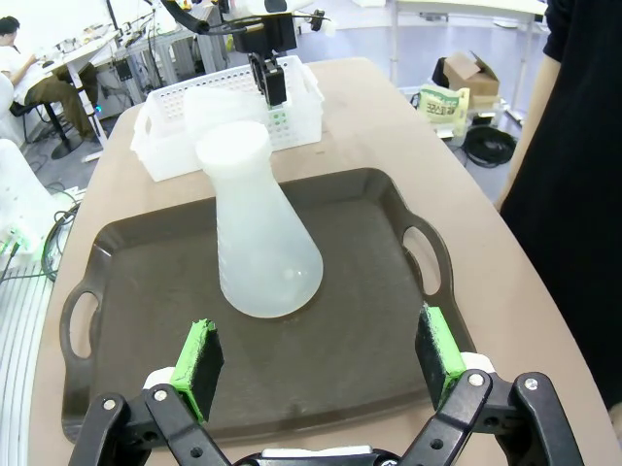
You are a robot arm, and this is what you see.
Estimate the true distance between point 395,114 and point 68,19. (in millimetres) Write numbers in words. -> two thousand three hundred eighty-eight millimetres
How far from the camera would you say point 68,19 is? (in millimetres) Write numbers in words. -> one thousand five hundred eighty-six millimetres
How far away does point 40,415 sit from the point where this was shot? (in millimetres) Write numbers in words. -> two hundred seventy-four millimetres
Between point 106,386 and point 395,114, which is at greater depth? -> point 395,114
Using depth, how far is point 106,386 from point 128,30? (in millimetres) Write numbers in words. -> two thousand five hundred seventy-nine millimetres
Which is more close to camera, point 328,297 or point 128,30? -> point 328,297
